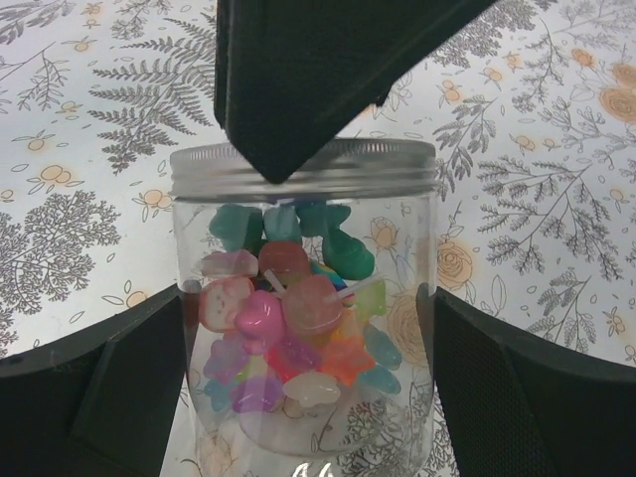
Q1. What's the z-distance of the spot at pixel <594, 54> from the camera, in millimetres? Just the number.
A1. 329

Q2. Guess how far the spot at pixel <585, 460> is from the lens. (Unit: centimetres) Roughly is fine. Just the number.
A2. 6

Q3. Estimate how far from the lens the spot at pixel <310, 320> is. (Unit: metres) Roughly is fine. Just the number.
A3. 0.09

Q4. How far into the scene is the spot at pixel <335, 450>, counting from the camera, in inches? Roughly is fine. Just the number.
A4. 4

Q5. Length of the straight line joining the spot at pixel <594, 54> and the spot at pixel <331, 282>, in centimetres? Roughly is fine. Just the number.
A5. 37

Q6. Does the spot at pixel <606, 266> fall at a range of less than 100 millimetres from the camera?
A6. No.

